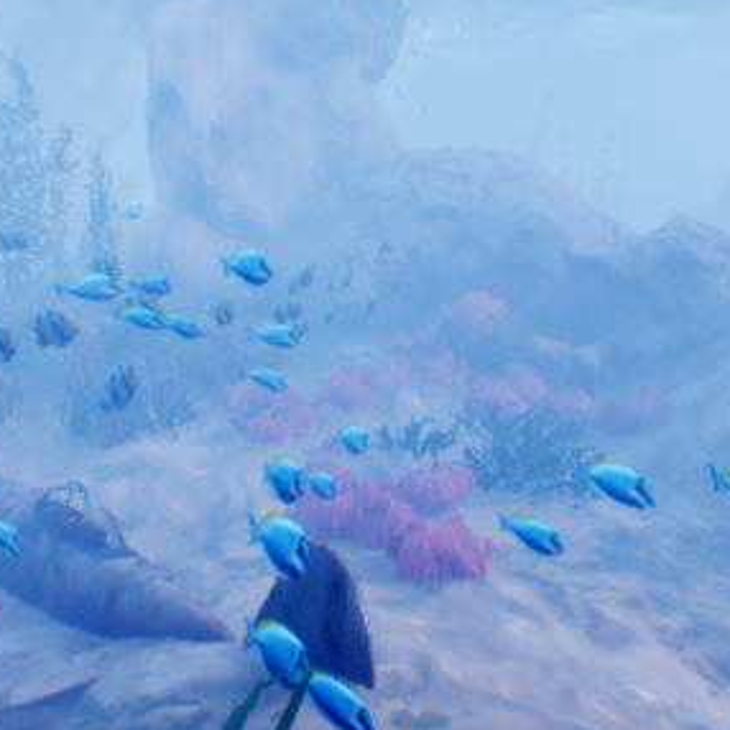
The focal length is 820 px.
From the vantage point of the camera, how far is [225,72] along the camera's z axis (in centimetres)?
2601

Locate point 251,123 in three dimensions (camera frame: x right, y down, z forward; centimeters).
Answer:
(-375, -814, 2643)

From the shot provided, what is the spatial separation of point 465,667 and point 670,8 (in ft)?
132

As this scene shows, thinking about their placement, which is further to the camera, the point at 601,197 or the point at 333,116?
the point at 601,197

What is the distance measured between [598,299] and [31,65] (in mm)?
29322

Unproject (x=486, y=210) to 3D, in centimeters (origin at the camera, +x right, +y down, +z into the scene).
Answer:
(359, -464, 2336)

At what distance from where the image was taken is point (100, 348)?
19313mm

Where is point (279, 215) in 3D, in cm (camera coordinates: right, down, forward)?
(-277, -507, 2663)

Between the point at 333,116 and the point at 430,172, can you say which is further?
the point at 333,116

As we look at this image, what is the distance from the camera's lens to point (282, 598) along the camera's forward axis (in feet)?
24.2

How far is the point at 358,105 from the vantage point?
28.2m

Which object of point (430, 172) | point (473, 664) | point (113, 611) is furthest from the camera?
point (430, 172)

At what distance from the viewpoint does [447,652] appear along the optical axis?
24.8 ft

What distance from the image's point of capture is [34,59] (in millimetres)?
36208

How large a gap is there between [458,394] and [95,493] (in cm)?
790

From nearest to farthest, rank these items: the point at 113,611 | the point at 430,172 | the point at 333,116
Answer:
the point at 113,611, the point at 430,172, the point at 333,116

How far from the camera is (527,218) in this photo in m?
21.5

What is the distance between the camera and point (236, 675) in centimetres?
704

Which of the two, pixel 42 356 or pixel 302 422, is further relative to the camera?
pixel 42 356

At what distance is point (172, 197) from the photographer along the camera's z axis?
1138 inches

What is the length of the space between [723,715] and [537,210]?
16041 millimetres

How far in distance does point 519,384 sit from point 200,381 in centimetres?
746

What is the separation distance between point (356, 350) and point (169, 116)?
1053 centimetres
